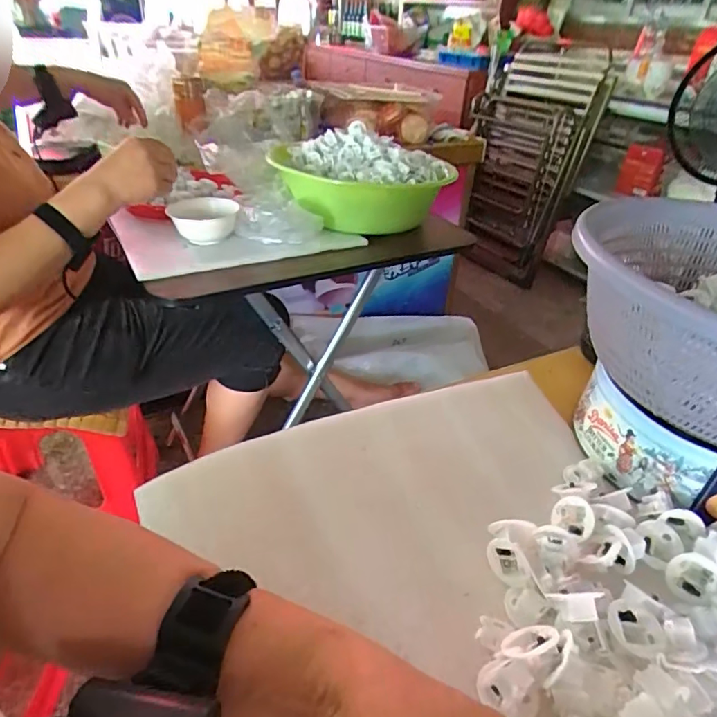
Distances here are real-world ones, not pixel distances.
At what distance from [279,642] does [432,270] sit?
154.9cm

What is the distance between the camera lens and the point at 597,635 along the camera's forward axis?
301mm

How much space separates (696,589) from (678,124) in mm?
1322

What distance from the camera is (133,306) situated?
0.86 m

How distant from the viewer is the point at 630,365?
0.39 metres

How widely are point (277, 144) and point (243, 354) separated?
460 millimetres

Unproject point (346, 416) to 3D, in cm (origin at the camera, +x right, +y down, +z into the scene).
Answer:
(-1.0, 4.9, 43.4)

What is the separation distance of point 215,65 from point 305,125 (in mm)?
331

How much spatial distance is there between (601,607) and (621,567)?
47 mm

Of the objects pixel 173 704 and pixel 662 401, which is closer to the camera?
pixel 173 704

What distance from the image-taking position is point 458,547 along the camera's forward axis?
0.38m

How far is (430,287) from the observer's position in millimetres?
1761

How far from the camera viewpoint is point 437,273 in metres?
1.74

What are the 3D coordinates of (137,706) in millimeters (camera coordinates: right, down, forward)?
(-101, 159, 237)

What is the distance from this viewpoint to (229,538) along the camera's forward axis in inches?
15.23

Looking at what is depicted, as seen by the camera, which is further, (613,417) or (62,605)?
(613,417)

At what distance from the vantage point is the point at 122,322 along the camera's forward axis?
2.787ft

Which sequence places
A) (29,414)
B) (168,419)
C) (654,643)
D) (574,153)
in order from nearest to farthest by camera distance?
(654,643)
(29,414)
(168,419)
(574,153)

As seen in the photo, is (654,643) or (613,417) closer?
(654,643)

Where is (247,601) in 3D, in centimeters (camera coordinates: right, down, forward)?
(-5.9, 12.9, 27.6)

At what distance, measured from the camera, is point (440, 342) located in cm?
167.4

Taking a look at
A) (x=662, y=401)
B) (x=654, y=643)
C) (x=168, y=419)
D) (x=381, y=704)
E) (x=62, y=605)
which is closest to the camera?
(x=381, y=704)

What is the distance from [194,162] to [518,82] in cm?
190.0
